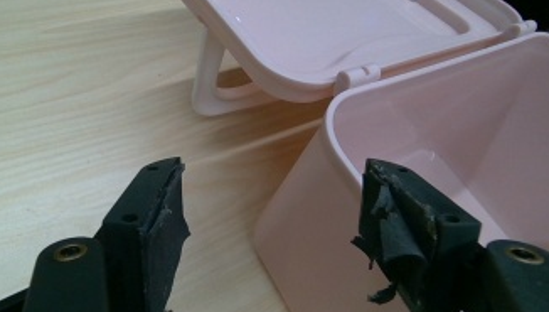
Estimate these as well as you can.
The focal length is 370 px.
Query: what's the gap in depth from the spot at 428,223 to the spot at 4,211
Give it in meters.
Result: 0.126
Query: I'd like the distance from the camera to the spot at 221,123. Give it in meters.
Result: 0.290
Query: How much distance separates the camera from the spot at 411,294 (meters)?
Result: 0.080
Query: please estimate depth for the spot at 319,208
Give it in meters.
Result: 0.166
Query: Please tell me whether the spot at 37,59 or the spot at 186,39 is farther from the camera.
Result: spot at 186,39
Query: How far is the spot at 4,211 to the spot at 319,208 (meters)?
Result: 0.185
